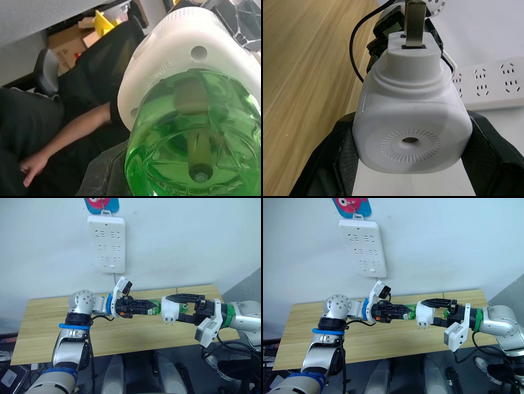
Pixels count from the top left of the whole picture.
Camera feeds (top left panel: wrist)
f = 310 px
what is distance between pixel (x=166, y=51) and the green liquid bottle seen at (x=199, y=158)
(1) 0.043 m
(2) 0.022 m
1
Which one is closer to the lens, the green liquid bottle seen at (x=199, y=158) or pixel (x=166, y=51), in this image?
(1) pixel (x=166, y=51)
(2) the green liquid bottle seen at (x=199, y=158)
2
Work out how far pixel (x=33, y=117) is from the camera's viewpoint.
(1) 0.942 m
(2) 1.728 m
1
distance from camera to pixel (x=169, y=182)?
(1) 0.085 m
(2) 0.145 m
1
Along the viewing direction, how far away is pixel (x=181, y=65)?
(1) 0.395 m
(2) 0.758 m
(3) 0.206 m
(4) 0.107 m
4
